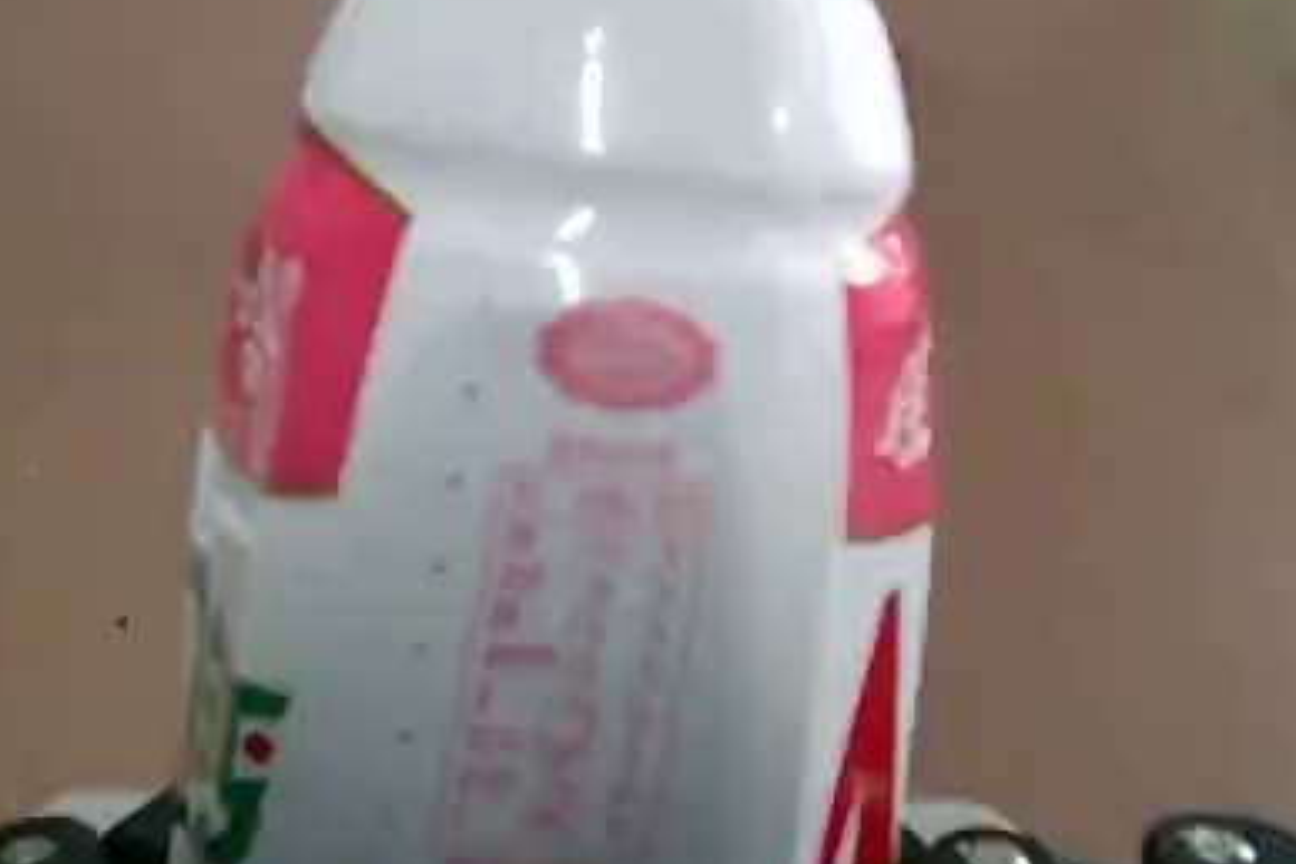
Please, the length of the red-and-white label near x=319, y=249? Roughly 0.9 in at its longest.
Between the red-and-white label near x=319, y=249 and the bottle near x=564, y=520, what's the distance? Best guess: 1.0 in.
